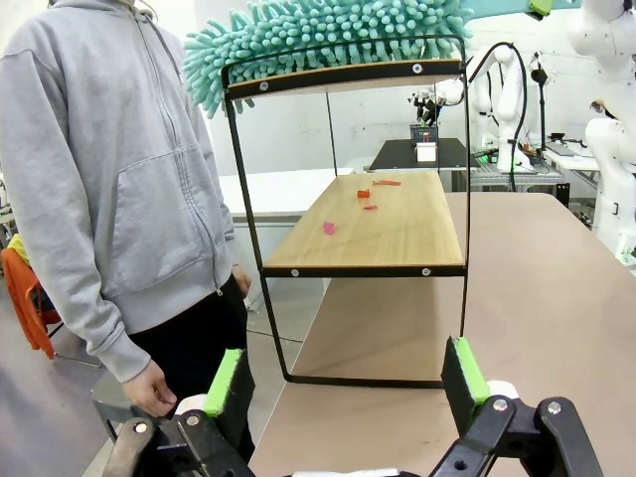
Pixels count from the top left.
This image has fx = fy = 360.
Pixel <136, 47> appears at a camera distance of 19.5 in.
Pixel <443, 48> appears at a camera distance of 10.4 in.
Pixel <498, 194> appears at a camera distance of 39.0 in.
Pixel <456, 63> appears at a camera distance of 9.4 in.
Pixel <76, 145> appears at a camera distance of 16.5 in.
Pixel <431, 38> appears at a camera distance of 9.9 in.
